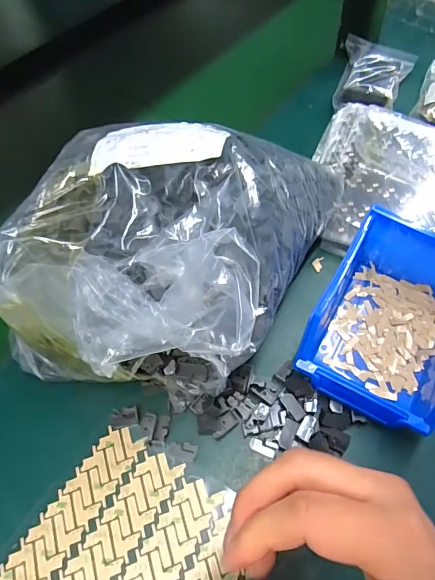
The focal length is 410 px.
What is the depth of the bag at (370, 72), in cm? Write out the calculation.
Edges: (360, 37), (336, 109)
Real size ≈ 9.1 cm
Size in the image = √((360 − 336)² + (109 − 37)²) = 76 px
Distance from the camera = focal length × real size / size in the image = 410 × 9.1 / 76 = 49.1 cm
